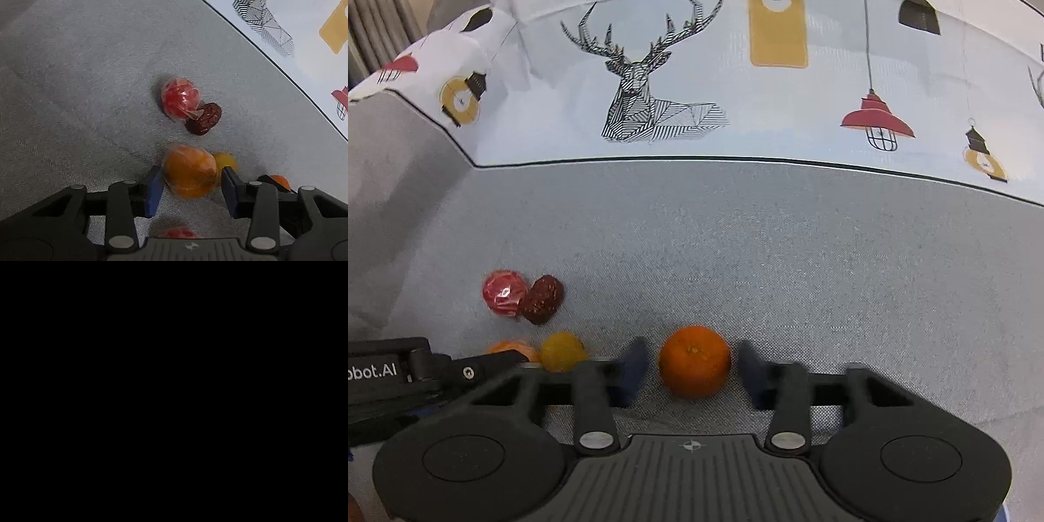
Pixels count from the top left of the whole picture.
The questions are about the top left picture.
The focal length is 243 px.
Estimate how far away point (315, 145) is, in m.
0.31
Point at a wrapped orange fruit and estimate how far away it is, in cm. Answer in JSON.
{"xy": [190, 172], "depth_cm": 14.9}
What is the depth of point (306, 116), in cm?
32.2
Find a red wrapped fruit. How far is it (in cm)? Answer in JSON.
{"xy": [180, 98], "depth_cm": 18.3}
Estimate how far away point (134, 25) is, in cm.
20.8
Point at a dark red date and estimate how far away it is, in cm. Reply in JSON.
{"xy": [204, 119], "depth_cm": 20.0}
